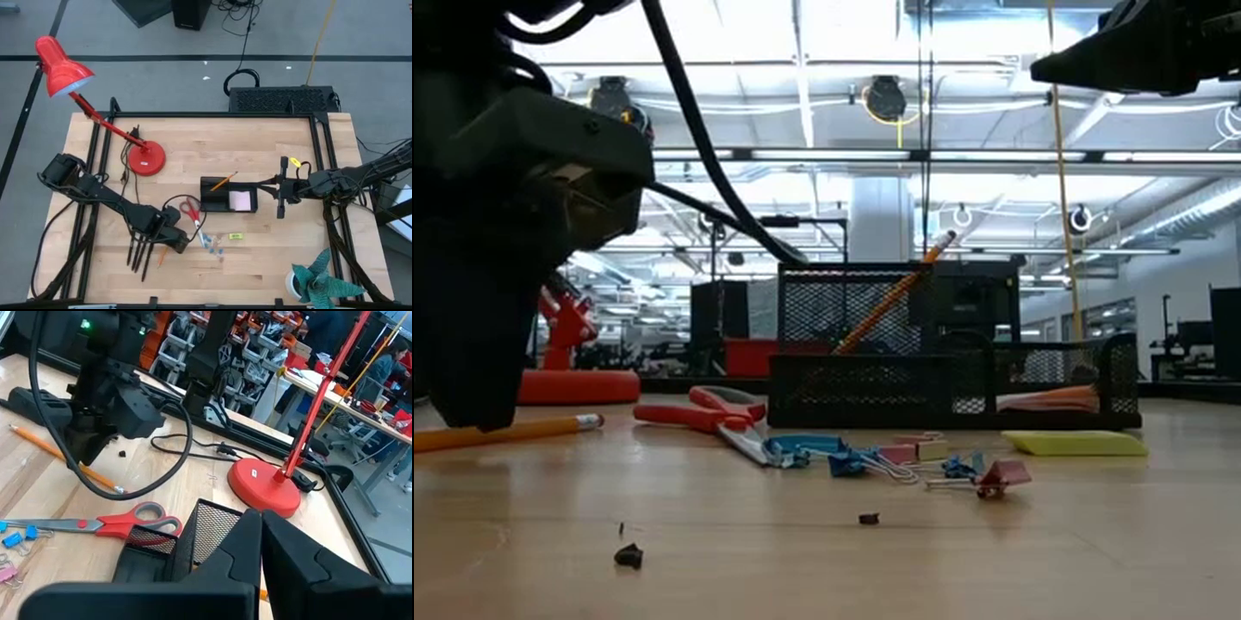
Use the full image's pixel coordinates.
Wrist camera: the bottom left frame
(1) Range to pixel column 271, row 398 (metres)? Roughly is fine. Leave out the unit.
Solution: 2.33
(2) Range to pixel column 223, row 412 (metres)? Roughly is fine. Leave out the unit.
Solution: 0.72
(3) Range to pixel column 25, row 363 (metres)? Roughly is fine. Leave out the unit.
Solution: 0.59
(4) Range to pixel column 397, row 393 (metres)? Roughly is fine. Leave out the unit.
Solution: 2.87
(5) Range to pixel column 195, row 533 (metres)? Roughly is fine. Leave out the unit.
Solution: 0.28
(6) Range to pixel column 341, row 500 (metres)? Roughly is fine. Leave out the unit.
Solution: 0.66
